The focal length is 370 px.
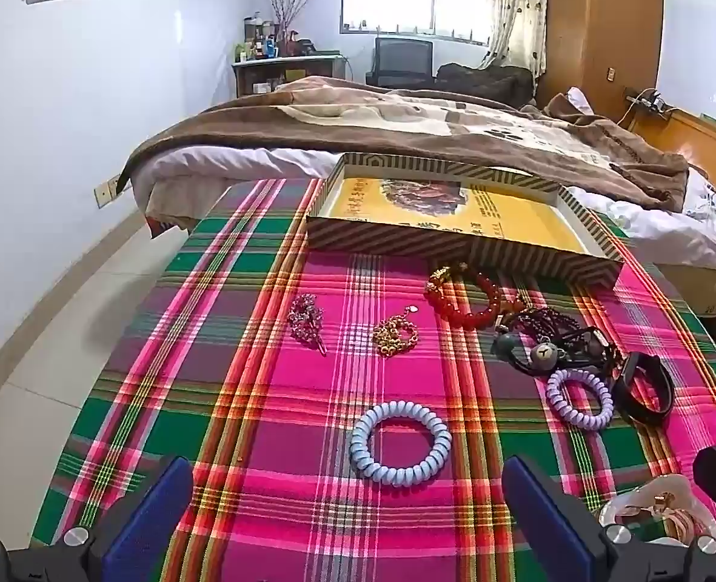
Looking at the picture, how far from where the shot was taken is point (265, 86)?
2.383m

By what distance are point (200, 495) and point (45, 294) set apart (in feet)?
4.423

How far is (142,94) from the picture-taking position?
4.566 feet

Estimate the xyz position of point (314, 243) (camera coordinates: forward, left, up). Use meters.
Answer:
(0.354, 0.041, 0.046)

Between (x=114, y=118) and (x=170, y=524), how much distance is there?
1.754m

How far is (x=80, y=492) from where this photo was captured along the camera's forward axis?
0.481 ft

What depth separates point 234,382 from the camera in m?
0.223

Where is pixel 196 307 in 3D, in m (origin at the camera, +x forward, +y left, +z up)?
(0.284, 0.131, -0.011)

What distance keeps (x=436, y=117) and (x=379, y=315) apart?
116.7 centimetres

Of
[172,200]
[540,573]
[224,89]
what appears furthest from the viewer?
[224,89]

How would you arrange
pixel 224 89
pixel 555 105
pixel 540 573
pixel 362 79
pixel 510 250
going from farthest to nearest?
pixel 362 79 > pixel 224 89 > pixel 555 105 > pixel 510 250 > pixel 540 573

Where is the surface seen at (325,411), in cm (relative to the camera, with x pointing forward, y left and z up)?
(20.9, 1.9, -7.0)

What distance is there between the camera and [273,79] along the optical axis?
2.414 metres

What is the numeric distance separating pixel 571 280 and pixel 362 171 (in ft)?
1.066

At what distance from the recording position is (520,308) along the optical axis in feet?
0.926

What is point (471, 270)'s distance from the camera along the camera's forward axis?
1.070 feet

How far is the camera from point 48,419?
0.710 metres

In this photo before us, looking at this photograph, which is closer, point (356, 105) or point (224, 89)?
point (356, 105)

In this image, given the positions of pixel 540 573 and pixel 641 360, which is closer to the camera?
pixel 540 573

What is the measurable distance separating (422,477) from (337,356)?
0.336ft

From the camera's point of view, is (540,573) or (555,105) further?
(555,105)

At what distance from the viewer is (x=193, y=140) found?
76.7cm

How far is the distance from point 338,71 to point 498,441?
9.216ft
